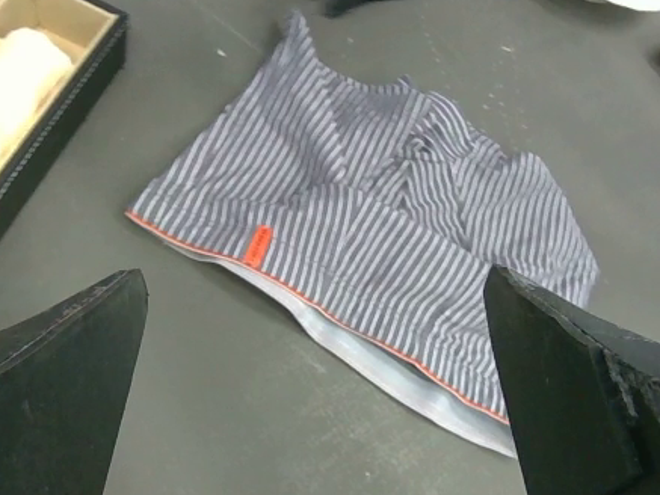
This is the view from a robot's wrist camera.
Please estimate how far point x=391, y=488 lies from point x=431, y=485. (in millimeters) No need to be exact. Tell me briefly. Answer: Around 26 mm, point to point.
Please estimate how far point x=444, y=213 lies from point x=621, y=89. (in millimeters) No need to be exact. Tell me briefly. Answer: Around 273 mm, point to point.
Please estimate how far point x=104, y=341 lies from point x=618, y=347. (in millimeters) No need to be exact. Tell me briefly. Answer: Around 96 mm, point to point.
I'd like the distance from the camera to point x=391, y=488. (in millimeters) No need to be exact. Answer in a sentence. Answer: It's about 358 mm away.
